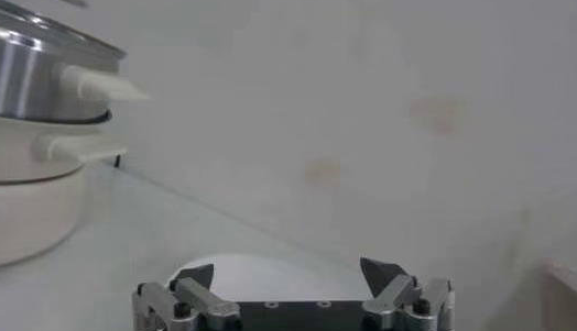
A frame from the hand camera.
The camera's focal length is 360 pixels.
depth of the spot at 355,261
677 millimetres

Determine whether the spot at 552,169 is located at a distance greater than 260 millimetres from the camera. Yes or no?
Yes

From where this photo was taken, how far away is the spot at 75,35?
298 millimetres

From the camera, how far is the spot at 148,145?
680 millimetres

Depth to the spot at 53,186, please.
328 millimetres

